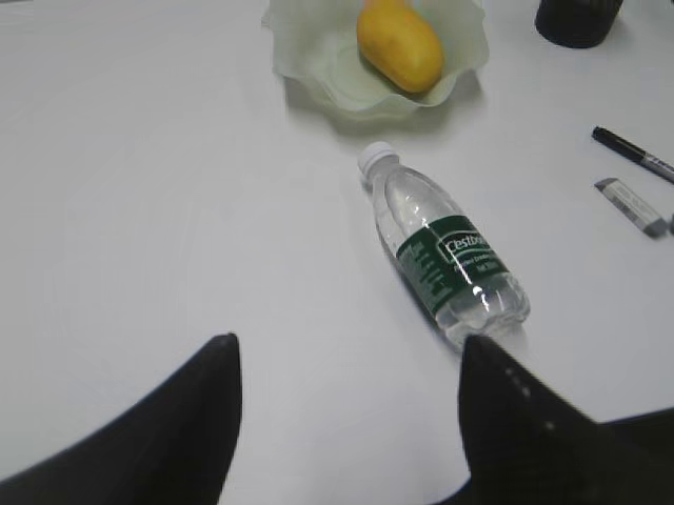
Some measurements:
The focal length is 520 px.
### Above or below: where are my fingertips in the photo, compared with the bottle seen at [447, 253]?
below

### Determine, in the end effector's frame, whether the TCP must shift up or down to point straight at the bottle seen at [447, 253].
down

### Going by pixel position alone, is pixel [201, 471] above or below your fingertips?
below

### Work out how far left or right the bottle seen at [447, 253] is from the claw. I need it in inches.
right 2.8

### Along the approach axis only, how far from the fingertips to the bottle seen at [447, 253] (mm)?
221

